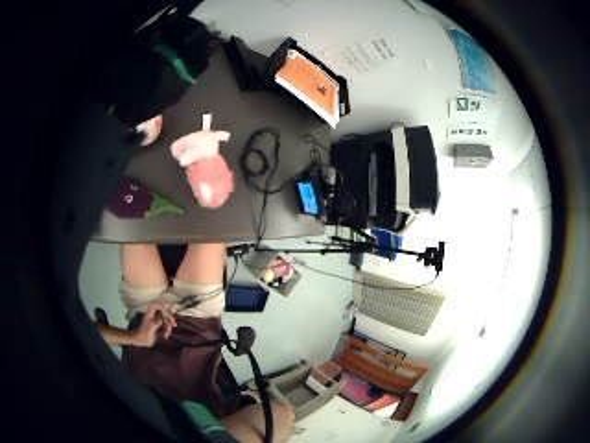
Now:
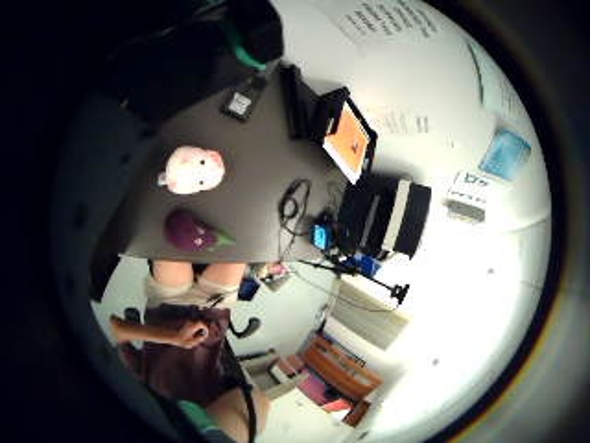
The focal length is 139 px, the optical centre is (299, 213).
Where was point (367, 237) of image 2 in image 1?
[376, 203]
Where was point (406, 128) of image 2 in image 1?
[369, 58]
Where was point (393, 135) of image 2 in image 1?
[362, 74]
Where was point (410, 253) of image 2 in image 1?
[430, 205]
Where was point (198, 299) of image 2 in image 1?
[171, 304]
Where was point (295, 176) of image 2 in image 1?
[256, 127]
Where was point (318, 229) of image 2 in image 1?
[302, 188]
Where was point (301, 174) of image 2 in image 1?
[262, 123]
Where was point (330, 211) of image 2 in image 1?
[317, 169]
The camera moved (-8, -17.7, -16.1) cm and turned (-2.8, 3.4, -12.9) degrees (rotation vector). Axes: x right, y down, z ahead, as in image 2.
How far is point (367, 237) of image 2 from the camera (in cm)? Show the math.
In image 1: (376, 203)
Lens distortion: too large to triangulate
Estimated depth ≈ 93.1 cm
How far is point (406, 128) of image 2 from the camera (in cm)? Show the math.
In image 1: (369, 58)
Lens distortion: too large to triangulate
Estimated depth ≈ 47.1 cm
